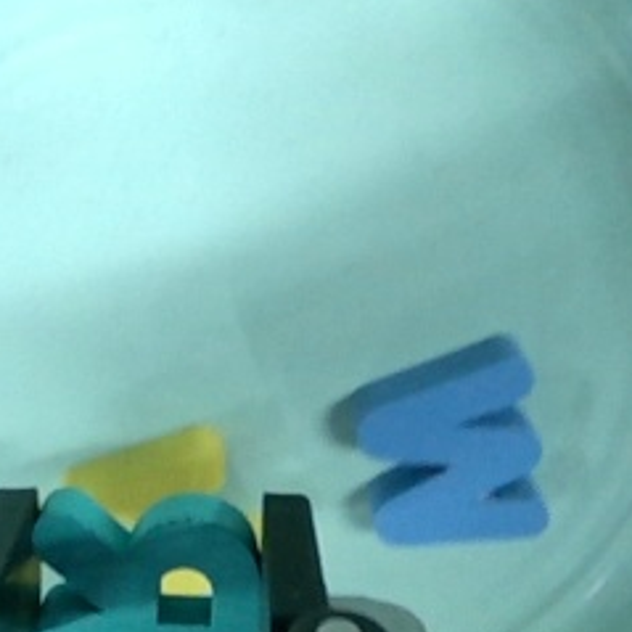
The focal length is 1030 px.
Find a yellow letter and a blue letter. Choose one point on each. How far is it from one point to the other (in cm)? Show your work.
Yellow letter: pixel (144, 472), depth ≈ 18.3 cm
Blue letter: pixel (442, 440), depth ≈ 17.7 cm
Offset across the image ≈ 5.3 cm
Depth offset = 18.3 − 17.7 = 0.6 cm
Straight-line distance = √(offset across the image² + depth offset²) = √(5.3² + 0.6²) = 5.3 cm
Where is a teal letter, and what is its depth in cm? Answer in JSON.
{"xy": [144, 585], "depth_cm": 14.8}
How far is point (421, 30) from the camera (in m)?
0.159
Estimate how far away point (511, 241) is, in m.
0.172
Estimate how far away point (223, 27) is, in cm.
16.0
